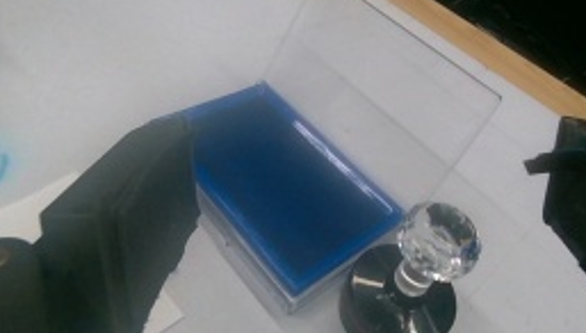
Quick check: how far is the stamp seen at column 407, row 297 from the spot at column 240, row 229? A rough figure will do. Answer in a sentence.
Taking depth into account, the stamp seen at column 407, row 297 and the spot at column 240, row 229 are 9 centimeters apart.

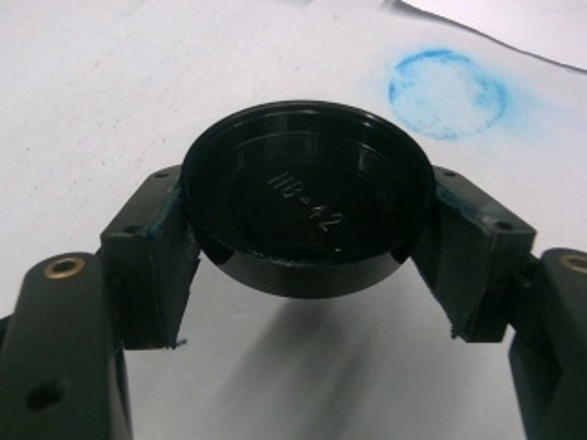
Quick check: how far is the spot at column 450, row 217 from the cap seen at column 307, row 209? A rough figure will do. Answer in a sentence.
Taking depth into account, the spot at column 450, row 217 and the cap seen at column 307, row 209 are 3 centimeters apart.

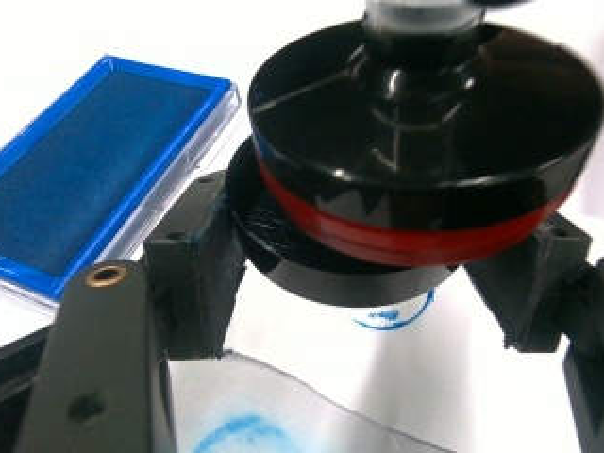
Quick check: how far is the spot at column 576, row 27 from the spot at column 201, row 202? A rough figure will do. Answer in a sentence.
Taking depth into account, the spot at column 576, row 27 and the spot at column 201, row 202 are 27 centimeters apart.

